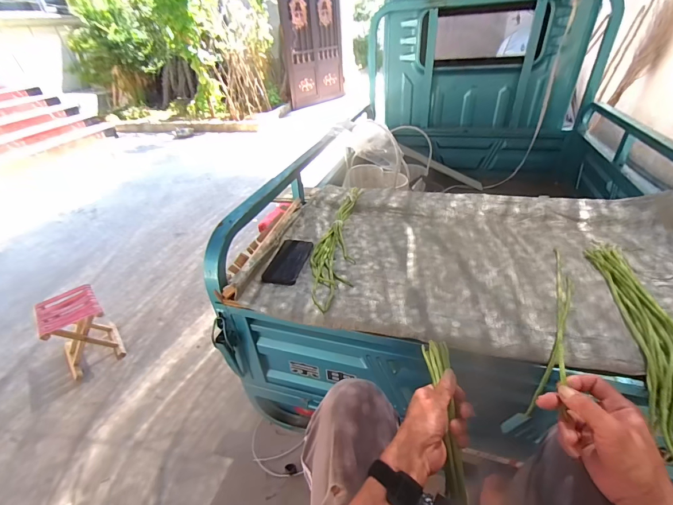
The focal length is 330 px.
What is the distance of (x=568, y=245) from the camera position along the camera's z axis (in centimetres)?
80.1

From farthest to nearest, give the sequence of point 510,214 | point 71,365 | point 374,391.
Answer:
point 71,365
point 510,214
point 374,391

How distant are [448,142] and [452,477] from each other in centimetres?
177.6

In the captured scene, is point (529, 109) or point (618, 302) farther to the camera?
point (529, 109)

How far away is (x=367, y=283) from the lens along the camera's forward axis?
0.722m

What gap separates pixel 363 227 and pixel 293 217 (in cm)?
20.7

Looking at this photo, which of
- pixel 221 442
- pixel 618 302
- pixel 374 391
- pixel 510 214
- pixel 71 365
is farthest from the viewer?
pixel 71 365

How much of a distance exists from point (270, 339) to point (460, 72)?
165.9 cm

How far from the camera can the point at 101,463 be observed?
1.222 m

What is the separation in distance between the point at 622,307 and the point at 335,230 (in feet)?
2.062

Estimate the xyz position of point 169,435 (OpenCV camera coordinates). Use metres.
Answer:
(-0.679, 0.745, 1.323)

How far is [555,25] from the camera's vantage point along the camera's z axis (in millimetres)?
1484

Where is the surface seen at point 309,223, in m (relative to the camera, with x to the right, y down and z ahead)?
(-0.078, -0.084, 0.950)

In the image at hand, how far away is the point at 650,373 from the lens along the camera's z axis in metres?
0.506

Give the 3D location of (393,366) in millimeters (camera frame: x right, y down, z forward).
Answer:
(121, 242, 692)

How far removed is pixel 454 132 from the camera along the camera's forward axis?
6.038 feet

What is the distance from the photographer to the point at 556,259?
0.756m

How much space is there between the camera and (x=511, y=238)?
2.788 feet

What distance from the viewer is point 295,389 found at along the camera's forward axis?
2.740 ft

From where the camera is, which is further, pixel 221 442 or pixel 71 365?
pixel 71 365

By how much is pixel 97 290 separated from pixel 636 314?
8.514 feet

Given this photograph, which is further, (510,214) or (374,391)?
(510,214)

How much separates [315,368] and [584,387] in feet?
1.730
